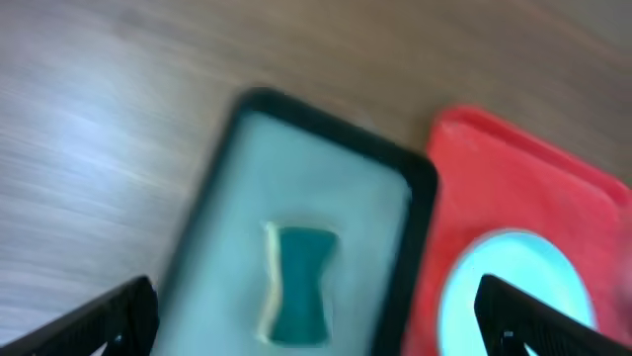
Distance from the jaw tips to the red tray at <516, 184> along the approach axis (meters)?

Approx. 0.244 m.

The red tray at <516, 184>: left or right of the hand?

Pretty sure it's right.

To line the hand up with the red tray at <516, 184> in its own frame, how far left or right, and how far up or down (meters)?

Move the gripper 0.223 m to the right and 0.089 m down.

